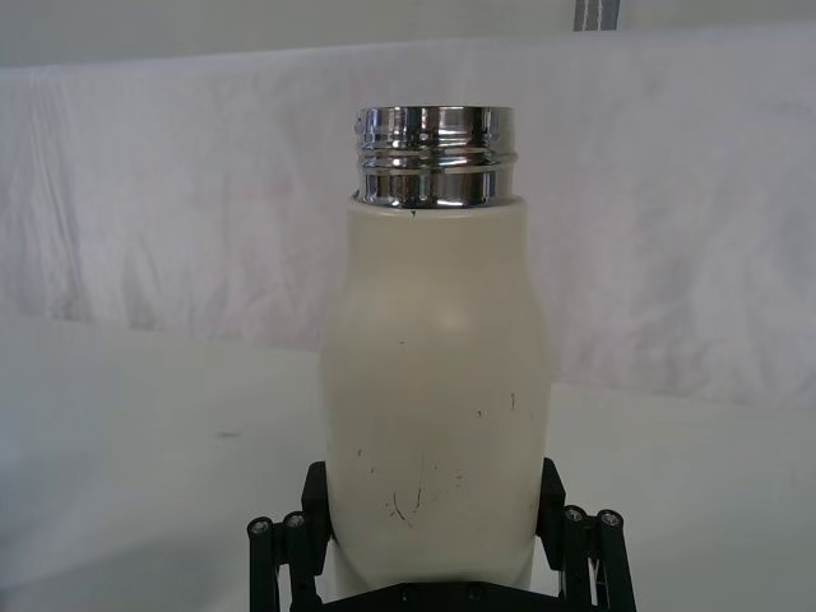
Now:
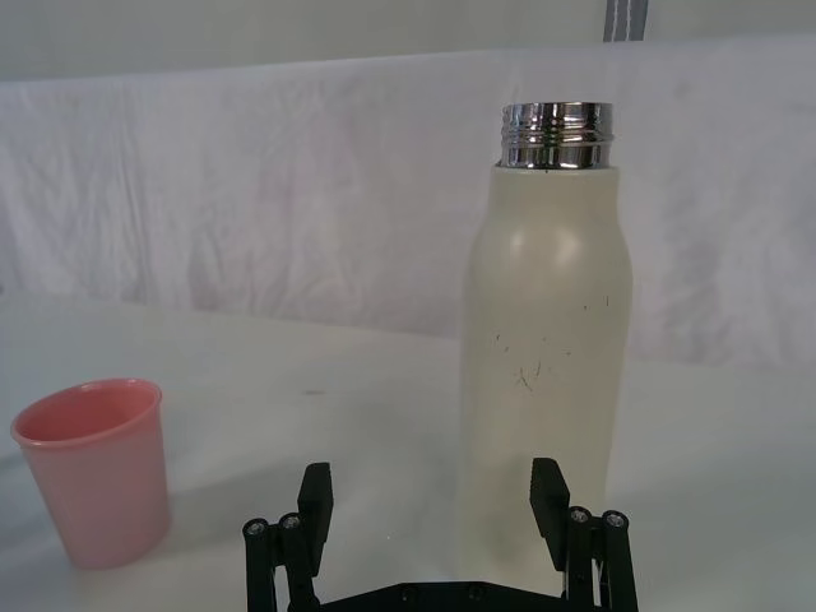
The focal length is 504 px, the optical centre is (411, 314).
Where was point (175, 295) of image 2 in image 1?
[108, 309]
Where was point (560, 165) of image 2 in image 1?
[436, 202]
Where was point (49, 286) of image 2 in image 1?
out of view
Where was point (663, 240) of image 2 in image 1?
[634, 255]
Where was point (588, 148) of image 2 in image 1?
[476, 176]
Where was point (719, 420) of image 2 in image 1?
[692, 471]
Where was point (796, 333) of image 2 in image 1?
[778, 358]
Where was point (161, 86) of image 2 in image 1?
[82, 78]
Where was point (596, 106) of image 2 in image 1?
[485, 112]
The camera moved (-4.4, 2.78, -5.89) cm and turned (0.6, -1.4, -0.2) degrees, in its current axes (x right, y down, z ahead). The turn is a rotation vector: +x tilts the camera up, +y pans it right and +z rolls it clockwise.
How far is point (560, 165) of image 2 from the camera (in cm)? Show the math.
Same point in image 1: (436, 202)
Lens distortion: small
With the camera's turn undone = (436, 202) rotated by (-0.6, 1.4, 0.2) degrees = (449, 207)
Disparity in x = 449 - 560 = -111 px
Pixels from centre = 449 - 411 = 38 px
Depth = (focal length · move right - pixels from centre · move ahead) / disparity = (504 · (-4.4) - 38 · (-5.89)) / (-111) = (-2217.6 - (-223.82)) / (-111) = -1993.78 / (-111) = 18.0 cm
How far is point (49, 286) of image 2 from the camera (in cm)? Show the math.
Same point in image 1: out of view, so can't triangulate
Estimated depth ≈ 83.6 cm
